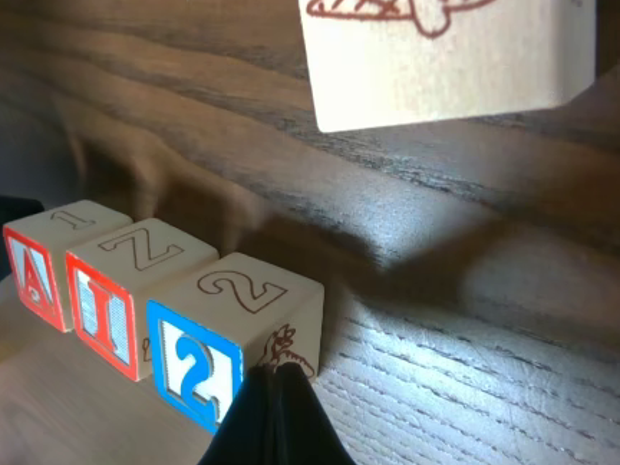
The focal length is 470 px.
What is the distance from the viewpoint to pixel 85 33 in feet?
0.428

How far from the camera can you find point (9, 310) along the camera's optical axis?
0.249 m

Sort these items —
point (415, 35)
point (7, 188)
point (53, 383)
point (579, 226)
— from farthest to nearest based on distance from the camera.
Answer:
1. point (53, 383)
2. point (7, 188)
3. point (579, 226)
4. point (415, 35)

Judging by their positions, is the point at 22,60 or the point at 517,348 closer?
the point at 517,348

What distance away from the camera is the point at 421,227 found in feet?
0.303

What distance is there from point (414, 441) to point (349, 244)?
5.0cm

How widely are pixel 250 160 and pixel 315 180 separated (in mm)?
18

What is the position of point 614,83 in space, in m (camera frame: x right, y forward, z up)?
(0.043, 0.069, 0.021)

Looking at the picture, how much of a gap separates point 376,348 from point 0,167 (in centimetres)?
18.2

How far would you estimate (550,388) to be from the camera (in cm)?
8.9

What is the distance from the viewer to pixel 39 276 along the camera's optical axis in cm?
13.2

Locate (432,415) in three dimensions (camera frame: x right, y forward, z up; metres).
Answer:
(0.027, 0.106, -0.040)

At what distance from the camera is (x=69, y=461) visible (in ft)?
0.898

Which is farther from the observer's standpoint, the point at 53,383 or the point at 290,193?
the point at 53,383

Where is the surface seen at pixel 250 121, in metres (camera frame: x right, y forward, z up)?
(-0.014, 0.107, 0.026)

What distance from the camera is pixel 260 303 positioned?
103 millimetres

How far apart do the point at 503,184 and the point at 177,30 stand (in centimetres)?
8.2

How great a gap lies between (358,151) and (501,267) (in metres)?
0.034

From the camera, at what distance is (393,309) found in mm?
102

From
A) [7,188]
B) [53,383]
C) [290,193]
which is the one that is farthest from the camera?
[53,383]

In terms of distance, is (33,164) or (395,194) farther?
(33,164)

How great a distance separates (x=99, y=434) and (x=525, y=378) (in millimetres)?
214

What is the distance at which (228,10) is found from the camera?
10.0cm
